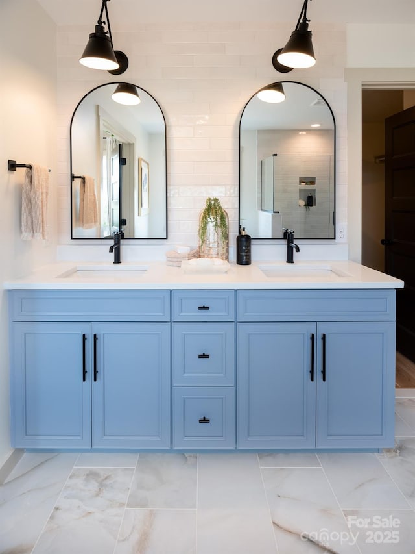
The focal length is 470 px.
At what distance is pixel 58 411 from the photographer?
2.36m

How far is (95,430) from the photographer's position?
2361mm

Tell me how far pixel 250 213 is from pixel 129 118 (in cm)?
98

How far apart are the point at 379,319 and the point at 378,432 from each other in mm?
575

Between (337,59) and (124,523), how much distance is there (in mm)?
2866

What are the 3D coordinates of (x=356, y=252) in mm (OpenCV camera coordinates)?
(992, -160, 3139)

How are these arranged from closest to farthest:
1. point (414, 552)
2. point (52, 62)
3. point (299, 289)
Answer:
point (414, 552) < point (299, 289) < point (52, 62)

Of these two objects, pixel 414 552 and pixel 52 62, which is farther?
pixel 52 62

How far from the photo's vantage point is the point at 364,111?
5.79 metres

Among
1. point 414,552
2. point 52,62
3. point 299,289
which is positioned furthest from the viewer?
point 52,62

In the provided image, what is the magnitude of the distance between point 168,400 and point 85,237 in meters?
1.27

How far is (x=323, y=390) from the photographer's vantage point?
7.75 ft

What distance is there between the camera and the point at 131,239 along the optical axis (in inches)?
121

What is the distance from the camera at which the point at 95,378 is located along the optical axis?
2.34m

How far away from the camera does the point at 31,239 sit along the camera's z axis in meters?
2.51

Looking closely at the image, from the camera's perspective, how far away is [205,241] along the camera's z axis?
290 cm

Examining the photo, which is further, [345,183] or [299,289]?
[345,183]

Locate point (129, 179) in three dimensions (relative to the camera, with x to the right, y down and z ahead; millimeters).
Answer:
(-497, -619, 2996)

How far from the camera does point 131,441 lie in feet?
7.77

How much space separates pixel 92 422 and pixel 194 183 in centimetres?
158

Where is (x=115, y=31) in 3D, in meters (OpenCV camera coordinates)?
(-0.58, -1.54, 2.95)

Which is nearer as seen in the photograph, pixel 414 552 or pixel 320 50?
pixel 414 552

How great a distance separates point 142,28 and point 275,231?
152 centimetres
